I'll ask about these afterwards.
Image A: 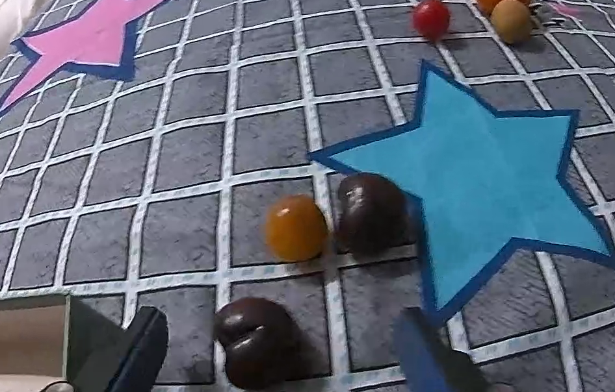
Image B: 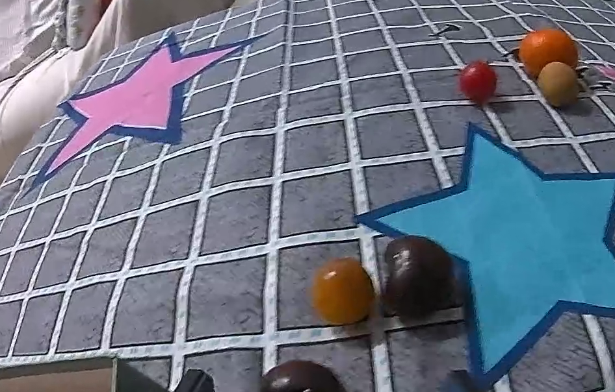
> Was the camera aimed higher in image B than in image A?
Yes
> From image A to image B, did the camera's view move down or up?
Up
